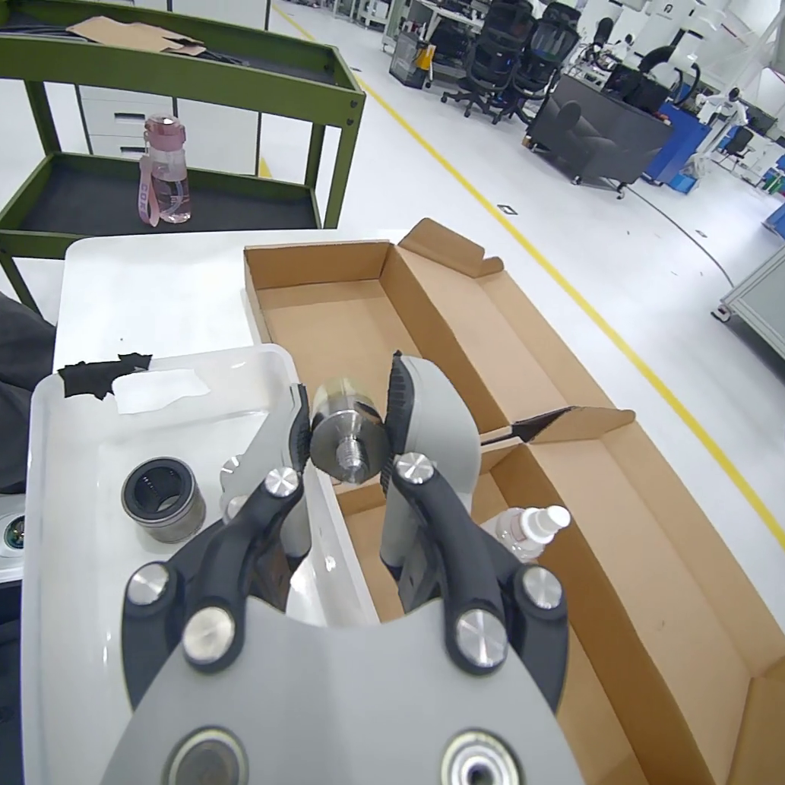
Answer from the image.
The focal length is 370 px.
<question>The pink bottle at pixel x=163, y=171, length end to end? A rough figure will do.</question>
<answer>8 inches</answer>
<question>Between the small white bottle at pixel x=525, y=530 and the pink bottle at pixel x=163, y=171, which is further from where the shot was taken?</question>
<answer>The pink bottle</answer>
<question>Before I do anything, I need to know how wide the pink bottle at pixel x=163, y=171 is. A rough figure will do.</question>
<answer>4 inches</answer>
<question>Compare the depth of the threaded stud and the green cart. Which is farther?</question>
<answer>The green cart</answer>
